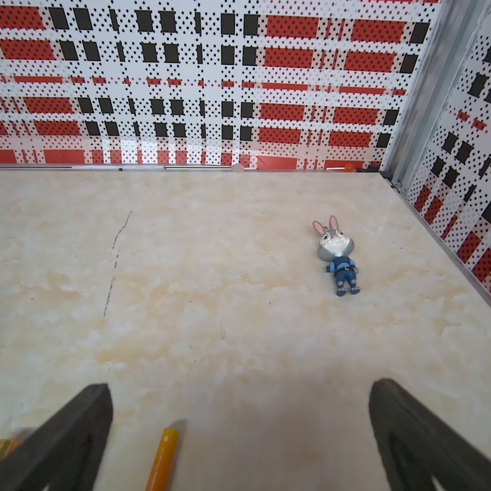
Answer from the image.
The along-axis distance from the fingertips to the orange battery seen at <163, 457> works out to 1.2 in.
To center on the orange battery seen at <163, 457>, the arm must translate left.
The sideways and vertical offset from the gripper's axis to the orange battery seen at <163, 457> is 1.7 in left and 3.3 in down.
